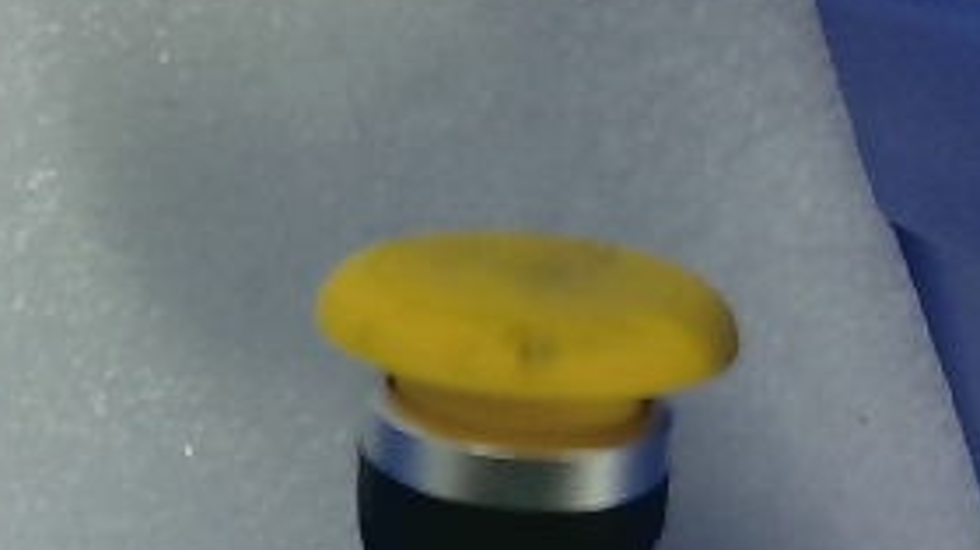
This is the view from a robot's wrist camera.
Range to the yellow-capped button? Roughly 0.152 metres.
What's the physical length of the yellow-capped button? 0.040 metres, roughly.
